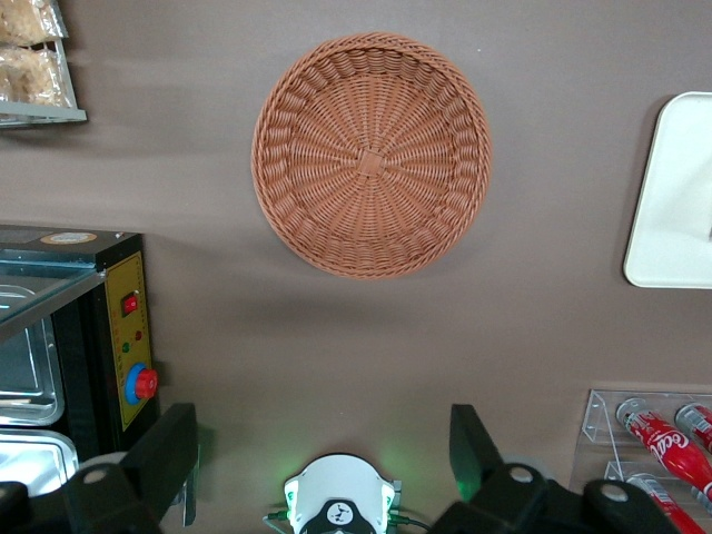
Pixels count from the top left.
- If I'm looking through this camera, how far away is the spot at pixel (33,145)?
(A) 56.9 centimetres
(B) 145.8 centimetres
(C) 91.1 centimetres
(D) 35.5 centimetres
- (A) 56.9 centimetres
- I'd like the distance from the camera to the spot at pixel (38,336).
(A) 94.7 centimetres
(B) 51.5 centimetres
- (B) 51.5 centimetres
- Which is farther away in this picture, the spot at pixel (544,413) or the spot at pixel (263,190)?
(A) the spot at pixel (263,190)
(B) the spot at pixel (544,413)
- (B) the spot at pixel (544,413)
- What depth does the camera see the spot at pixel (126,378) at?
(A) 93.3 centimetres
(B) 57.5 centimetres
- (B) 57.5 centimetres
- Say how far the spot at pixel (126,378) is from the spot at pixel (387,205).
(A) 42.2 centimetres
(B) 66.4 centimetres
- (A) 42.2 centimetres
